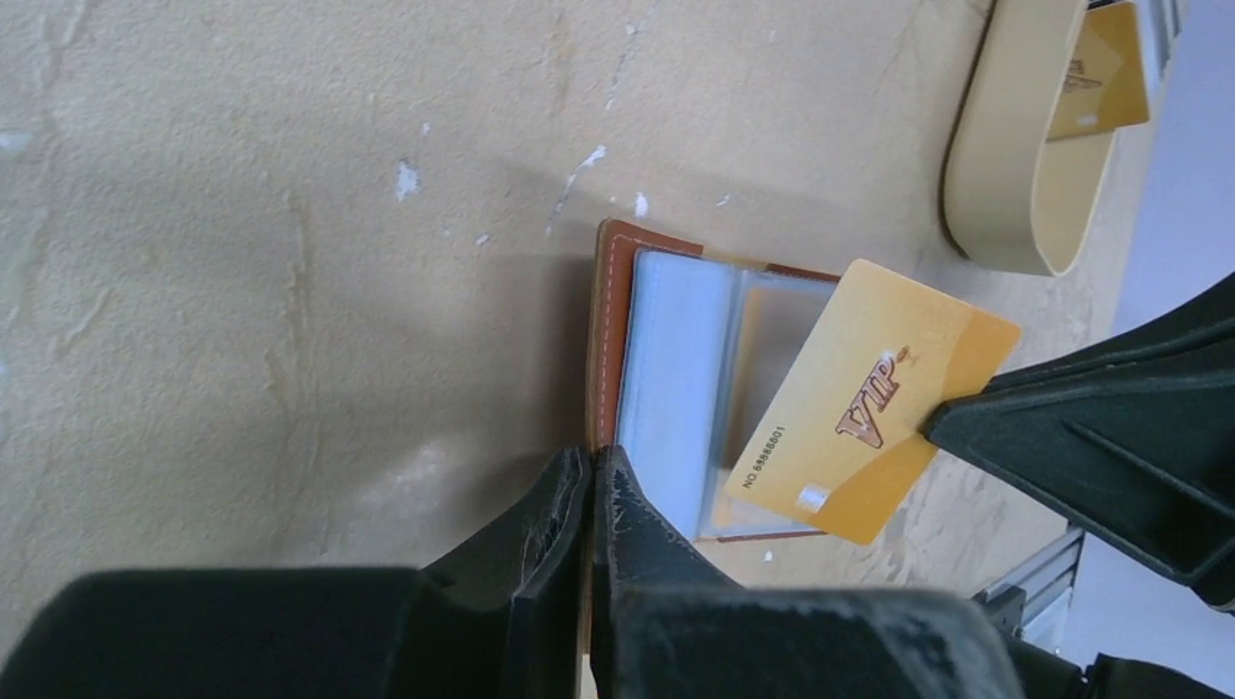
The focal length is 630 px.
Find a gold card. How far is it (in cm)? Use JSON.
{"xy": [906, 350], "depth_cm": 17.9}
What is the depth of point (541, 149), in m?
0.160
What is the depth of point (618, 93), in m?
0.173
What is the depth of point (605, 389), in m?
0.145
